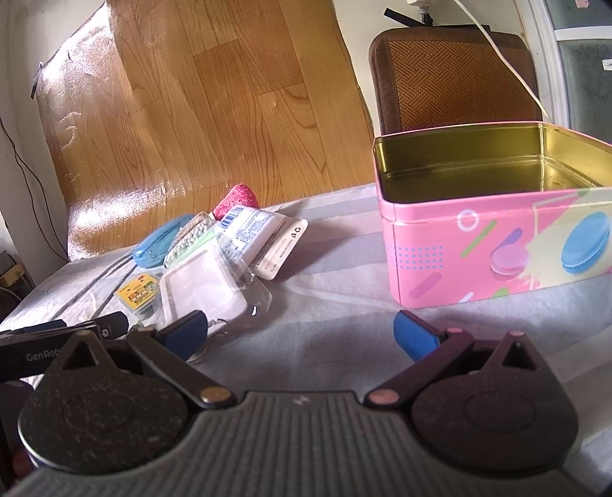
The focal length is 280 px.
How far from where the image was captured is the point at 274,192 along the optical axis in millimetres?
524

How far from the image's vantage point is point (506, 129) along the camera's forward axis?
335mm

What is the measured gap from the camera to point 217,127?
0.494 meters

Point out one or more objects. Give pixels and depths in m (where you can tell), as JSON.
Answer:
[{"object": "pink tin", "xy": [493, 260], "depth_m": 0.142}, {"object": "white cable", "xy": [509, 65]}, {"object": "card holder", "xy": [201, 291], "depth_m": 0.228}]

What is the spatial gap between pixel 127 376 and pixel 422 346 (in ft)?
0.326

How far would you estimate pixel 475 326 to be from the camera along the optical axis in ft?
0.470

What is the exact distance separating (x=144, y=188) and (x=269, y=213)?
1.420 ft

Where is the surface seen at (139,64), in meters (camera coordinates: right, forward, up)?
(-0.316, 0.420, 0.364)

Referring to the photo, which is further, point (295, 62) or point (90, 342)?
point (295, 62)

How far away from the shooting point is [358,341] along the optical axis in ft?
0.541

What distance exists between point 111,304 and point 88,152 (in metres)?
0.456

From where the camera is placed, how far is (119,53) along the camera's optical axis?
40.5 cm

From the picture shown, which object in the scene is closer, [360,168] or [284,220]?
[284,220]

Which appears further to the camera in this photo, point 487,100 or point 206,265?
point 487,100

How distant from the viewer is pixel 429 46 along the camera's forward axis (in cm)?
36.4

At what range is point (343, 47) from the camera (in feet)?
1.334

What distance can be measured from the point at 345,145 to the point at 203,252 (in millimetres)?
339

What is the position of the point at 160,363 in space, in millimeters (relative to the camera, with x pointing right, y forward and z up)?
(-37, 67, -32)
